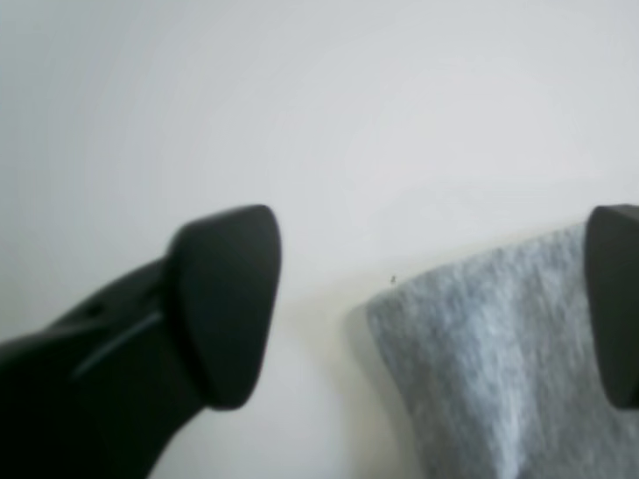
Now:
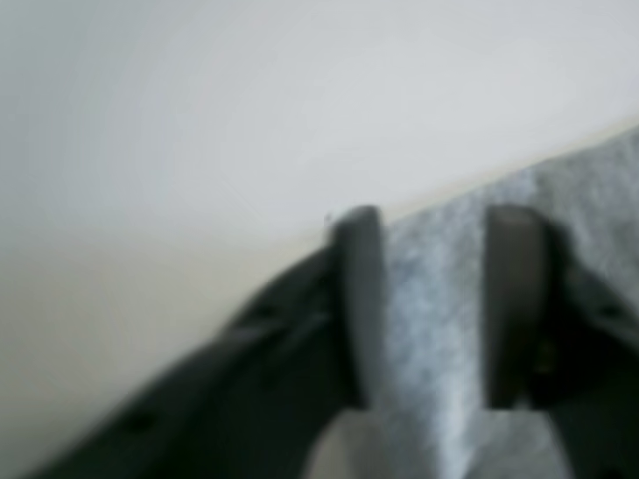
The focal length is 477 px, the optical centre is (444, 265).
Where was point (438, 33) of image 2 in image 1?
[491, 102]
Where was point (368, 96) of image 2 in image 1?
[428, 160]
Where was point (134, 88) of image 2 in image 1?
[219, 154]
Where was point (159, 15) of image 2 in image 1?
[241, 90]
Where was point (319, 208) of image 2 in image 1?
[378, 262]
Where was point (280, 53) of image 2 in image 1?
[348, 122]
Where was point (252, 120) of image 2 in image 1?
[324, 182]
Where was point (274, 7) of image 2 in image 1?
[342, 81]
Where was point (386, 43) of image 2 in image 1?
[444, 112]
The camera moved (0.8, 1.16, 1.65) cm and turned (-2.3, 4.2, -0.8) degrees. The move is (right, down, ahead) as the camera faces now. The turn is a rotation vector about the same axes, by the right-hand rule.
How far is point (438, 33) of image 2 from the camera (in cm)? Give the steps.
Match in image 1: (491, 102)
Lens distortion: small
Corrected for the turn = (491, 102) rotated by (2.3, -4.2, 0.8) degrees = (459, 82)
Shift in y = 82 − 33 = 49 px
Pixels from centre = 82 − 265 = -183 px
Depth = (focal length × move down − pixels from centre × move ahead) ÷ shift = (477 × 1.16 − (-183) × 1.65) ÷ 49 = (553.32 − (-301.95)) ÷ 49 = 855.27 ÷ 49 = 17.5 cm
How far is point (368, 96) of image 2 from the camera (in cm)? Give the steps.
Match in image 1: (428, 160)
Lens distortion: small
Corrected for the turn = (428, 160) rotated by (2.3, -4.2, 0.8) degrees = (394, 139)
Shift in y = 139 − 96 = 43 px
Pixels from centre = 139 − 265 = -126 px
Depth = (focal length × move down − pixels from centre × move ahead) ÷ shift = (477 × 1.16 − (-126) × 1.65) ÷ 43 = (553.32 − (-207.9)) ÷ 43 = 761.22 ÷ 43 = 17.7 cm
